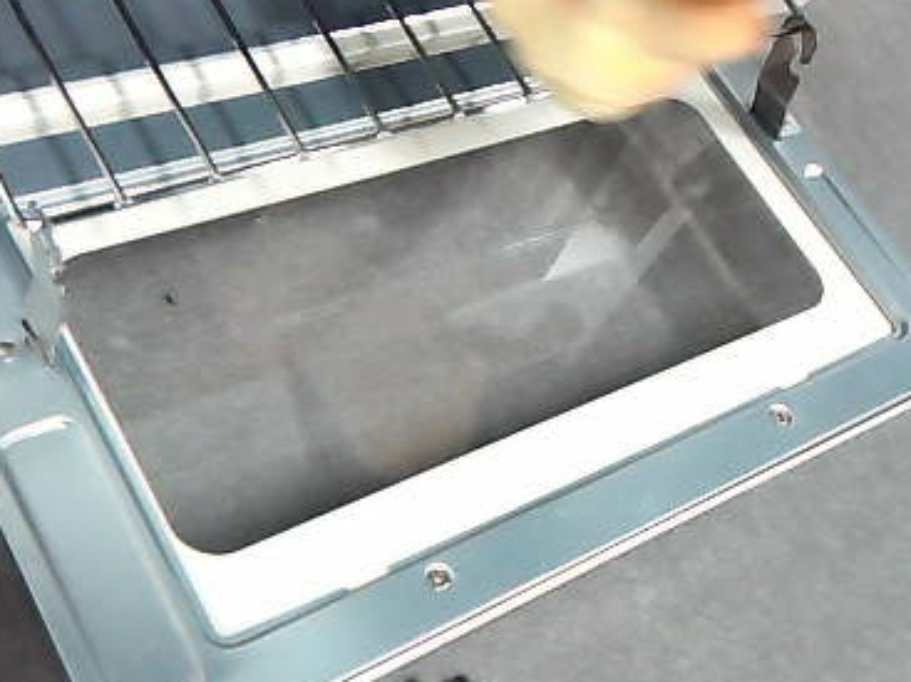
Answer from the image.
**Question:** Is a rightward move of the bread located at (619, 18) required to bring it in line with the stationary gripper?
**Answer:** No.

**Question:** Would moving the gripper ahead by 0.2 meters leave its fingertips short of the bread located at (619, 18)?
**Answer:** No.

